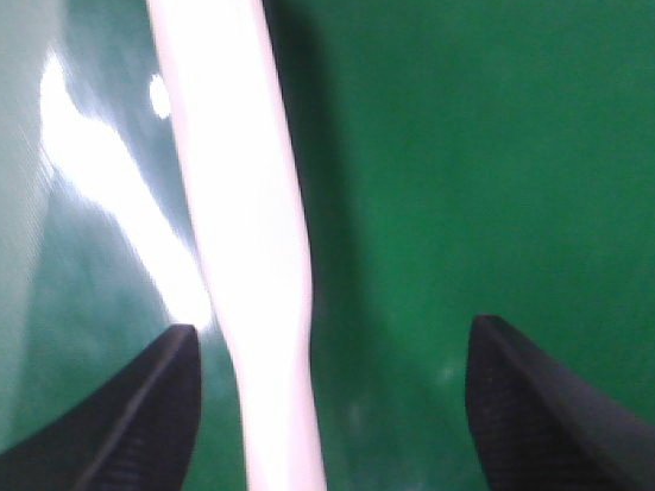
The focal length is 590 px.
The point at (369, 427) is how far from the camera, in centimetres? About 25.1 centimetres
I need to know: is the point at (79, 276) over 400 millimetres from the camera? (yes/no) No
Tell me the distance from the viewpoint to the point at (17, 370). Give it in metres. About 0.255 metres
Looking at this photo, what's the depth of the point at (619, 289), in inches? About 9.9 inches
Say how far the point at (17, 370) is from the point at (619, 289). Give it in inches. About 10.2 inches
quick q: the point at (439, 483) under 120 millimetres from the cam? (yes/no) No
